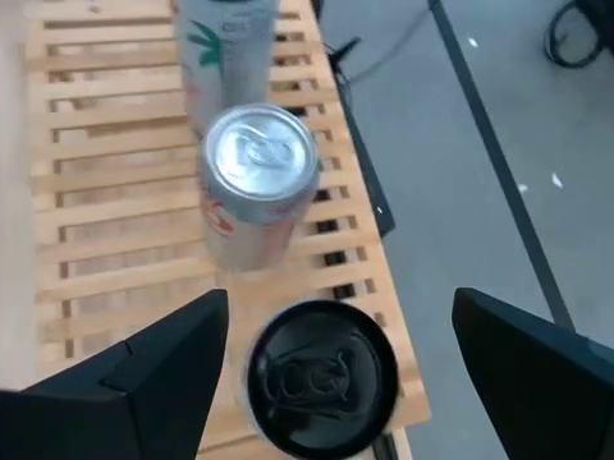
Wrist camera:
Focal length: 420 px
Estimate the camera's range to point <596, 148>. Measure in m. Roughly 1.806 metres
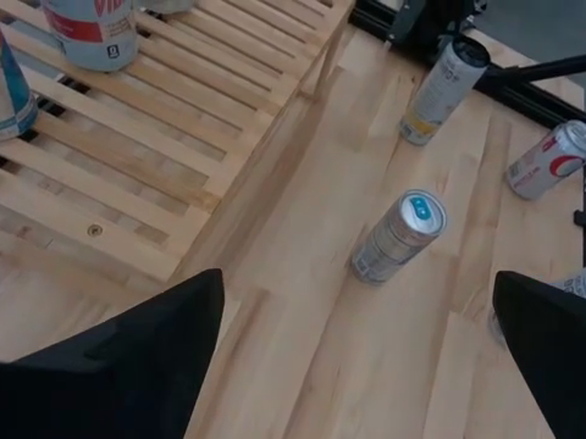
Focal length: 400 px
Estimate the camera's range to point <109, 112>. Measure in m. Roughly 0.306 metres
